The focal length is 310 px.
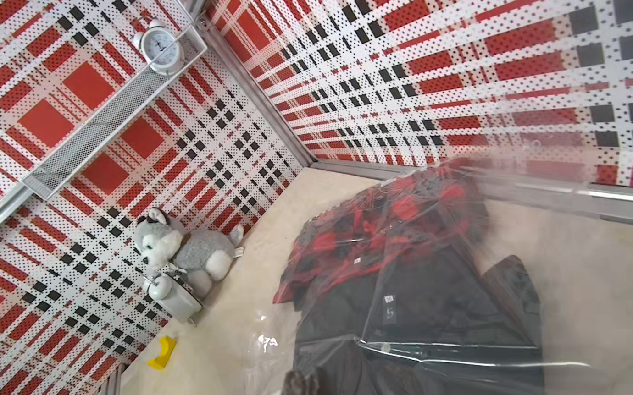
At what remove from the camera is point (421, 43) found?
1.390 feet

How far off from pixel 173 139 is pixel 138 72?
154 millimetres

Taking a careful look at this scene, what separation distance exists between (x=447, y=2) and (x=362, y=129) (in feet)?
1.086

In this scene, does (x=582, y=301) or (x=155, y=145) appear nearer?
(x=582, y=301)

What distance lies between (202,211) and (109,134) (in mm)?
273

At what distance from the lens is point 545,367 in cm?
27.0

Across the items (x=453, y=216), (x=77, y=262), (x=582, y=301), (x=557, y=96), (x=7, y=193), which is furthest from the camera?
(x=77, y=262)

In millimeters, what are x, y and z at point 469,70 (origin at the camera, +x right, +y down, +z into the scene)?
(191, -147, 406)

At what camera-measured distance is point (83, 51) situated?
65.4 cm

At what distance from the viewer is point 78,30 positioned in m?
0.646

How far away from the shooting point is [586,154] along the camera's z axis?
0.380 metres

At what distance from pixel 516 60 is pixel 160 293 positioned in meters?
0.698

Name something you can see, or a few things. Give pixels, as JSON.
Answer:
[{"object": "dark folded shirt", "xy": [410, 304]}]

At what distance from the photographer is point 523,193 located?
414 millimetres

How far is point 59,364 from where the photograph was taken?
718mm

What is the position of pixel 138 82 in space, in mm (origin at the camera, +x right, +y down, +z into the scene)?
(-399, -238, 692)

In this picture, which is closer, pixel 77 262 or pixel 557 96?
pixel 557 96

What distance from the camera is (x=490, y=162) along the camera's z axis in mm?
483
